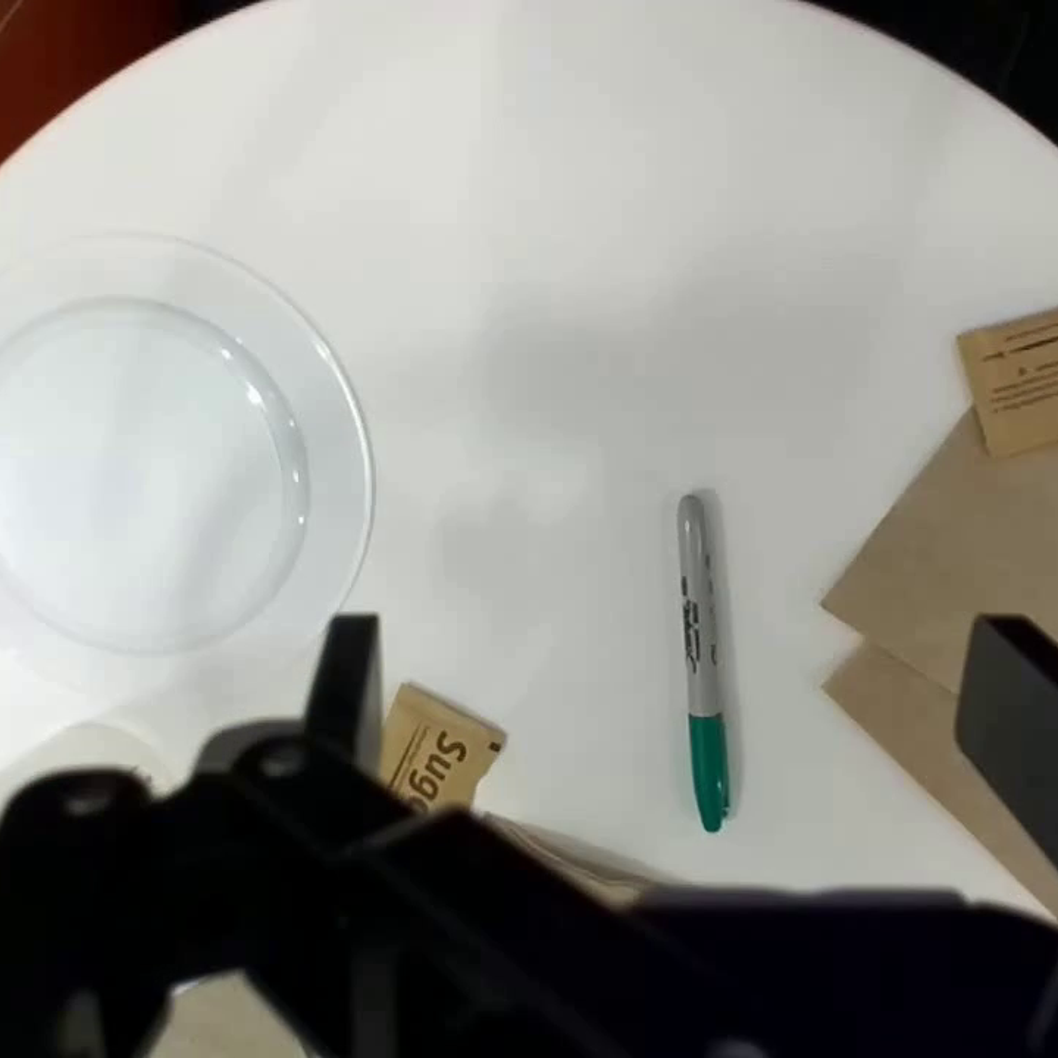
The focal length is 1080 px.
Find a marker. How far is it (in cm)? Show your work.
Pixel: (695, 541)
Edges: (690, 494), (714, 831)
Size in pixels = √((714 − 690)² + (831 − 494)²) = 338 px
Real size ≈ 13.9 cm
Depth = focal length × real size / size in pixels = 1080 × 13.9 / 338 = 44.4 cm
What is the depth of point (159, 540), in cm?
43.4
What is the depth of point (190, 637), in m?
0.442
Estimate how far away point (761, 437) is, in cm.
40.7
